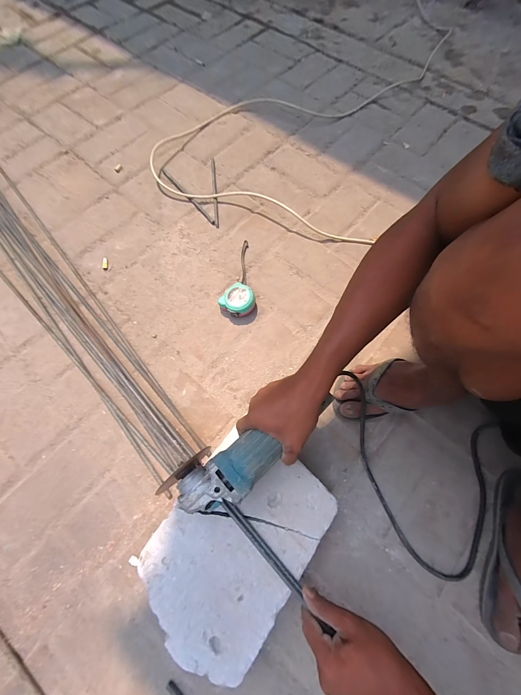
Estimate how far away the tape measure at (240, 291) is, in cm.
59.7
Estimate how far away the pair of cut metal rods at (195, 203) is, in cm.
70.5
